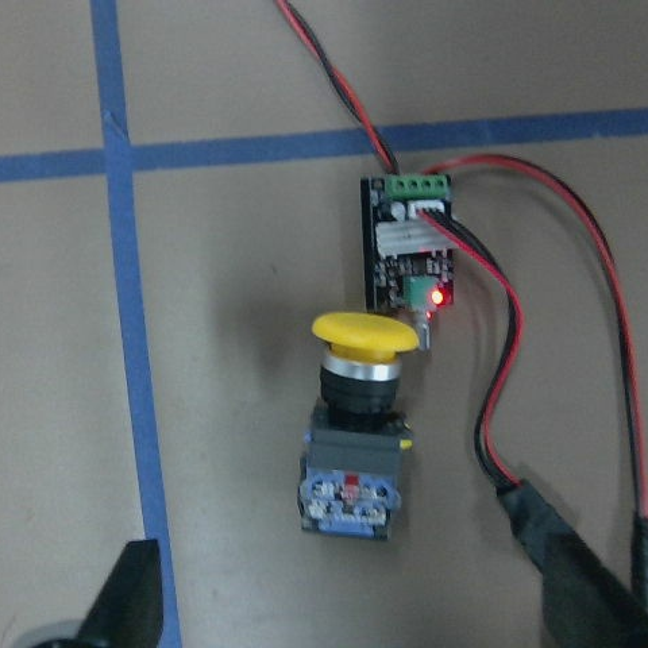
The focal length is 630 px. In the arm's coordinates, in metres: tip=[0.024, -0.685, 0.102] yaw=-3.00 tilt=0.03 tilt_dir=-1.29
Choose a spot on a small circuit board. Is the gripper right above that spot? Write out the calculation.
Small circuit board: at (407, 255)
Going straight down, the gripper lands at: (334, 470)
Gap right in the picture ≈ 0.030 m
Gap up in the picture ≈ 0.077 m
Picture right, in the arm's axes = (cos(yaw), sin(yaw)) = (cos(-3.00), sin(-3.00)) = (-0.990, -0.141)
Picture up, in the arm's axes = (-sin(yaw), cos(yaw)) = (0.141, -0.990)
Move = gap right · picture right + gap up · picture up = 0.030 · (-0.990, -0.141) + 0.077 · (0.141, -0.990) = (-0.019, -0.080) m
Goal = tip + move = (0.024, -0.685) + (-0.019, -0.080) = (0.005, -0.765) m
Distance to move = √((-0.019)² + (-0.080)²) = 0.082 m
Lined up (within 0.02 m)? 0.082 ≥ 0.02, so no
